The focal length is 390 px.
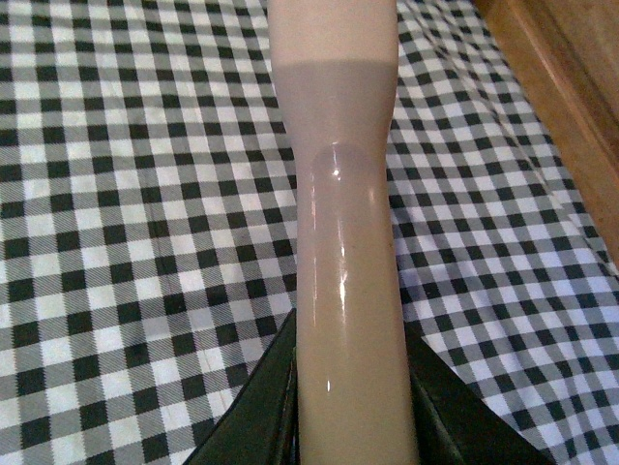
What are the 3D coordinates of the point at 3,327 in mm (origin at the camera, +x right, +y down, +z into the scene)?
(-137, 41, 171)

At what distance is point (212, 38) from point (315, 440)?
0.892 feet

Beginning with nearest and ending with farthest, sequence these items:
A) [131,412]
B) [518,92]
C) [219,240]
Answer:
[131,412] → [219,240] → [518,92]

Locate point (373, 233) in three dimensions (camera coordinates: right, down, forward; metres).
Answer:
(0.014, -0.001, 0.083)

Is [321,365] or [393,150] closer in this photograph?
[321,365]

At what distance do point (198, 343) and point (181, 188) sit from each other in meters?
0.087

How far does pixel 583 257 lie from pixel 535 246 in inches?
1.69

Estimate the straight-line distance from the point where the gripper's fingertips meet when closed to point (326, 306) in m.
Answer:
0.025

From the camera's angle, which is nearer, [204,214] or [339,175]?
[339,175]

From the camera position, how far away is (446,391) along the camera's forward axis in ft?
0.230

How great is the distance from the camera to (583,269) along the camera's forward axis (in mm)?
275

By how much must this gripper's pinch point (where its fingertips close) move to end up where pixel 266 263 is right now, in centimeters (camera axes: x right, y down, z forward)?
(-3.2, -0.8, 11.6)

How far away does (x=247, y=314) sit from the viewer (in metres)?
0.204

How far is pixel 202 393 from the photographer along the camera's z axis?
185 mm

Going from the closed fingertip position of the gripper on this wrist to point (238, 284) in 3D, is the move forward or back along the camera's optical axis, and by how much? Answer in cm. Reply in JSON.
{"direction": "forward", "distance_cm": 10.8}

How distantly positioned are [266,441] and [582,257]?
0.302 meters

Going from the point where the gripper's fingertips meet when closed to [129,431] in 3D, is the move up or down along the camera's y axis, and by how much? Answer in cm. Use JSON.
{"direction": "down", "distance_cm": 6.5}

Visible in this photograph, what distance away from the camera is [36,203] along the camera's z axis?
0.636 feet

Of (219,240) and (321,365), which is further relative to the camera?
(219,240)

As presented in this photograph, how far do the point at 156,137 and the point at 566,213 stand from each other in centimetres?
30.0

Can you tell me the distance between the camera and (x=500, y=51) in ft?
1.182

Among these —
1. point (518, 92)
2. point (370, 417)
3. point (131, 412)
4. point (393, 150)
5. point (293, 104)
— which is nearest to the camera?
point (370, 417)

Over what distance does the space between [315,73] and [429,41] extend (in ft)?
0.907

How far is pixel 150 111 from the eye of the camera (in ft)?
0.760

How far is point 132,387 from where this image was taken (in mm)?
177

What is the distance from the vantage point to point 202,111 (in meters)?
0.242

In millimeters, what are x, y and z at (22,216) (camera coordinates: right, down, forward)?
(-143, -10, 190)
